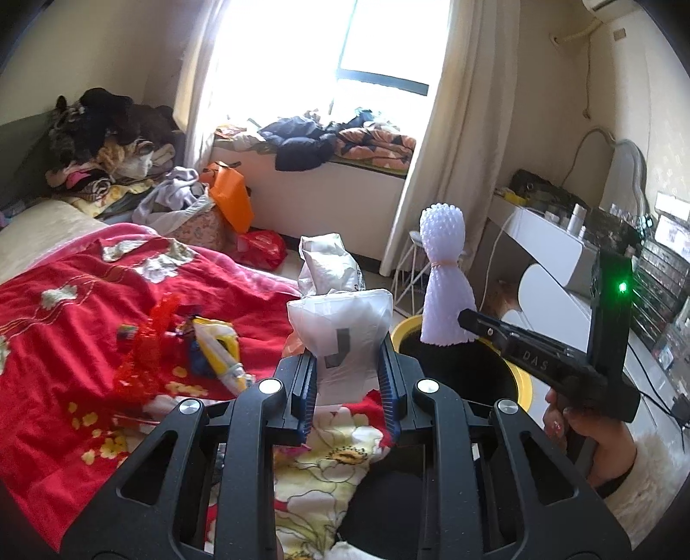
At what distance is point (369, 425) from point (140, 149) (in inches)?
71.24

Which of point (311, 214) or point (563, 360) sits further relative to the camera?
point (311, 214)

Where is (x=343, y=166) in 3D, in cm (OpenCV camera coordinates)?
(-0.9, -63.9, 148.6)

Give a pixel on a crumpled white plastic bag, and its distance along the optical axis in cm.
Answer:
[341, 340], 10.0 cm

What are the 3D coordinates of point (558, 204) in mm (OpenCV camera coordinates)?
(1100, -358, 1006)

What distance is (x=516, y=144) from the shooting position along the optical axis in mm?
1157

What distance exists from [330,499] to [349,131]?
1.626m

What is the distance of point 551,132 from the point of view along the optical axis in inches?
41.04

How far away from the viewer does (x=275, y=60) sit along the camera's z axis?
182.1 cm

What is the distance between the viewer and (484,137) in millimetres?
1146

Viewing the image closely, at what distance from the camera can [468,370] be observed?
0.477 metres

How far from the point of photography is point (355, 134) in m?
1.414

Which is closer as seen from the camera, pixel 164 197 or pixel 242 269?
pixel 242 269

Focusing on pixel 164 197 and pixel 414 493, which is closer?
pixel 414 493

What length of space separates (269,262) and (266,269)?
0.140ft

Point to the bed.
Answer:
(65,310)

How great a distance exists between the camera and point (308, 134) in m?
1.454

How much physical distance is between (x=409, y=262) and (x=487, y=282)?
1.838 ft

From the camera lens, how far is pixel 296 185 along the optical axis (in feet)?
5.242
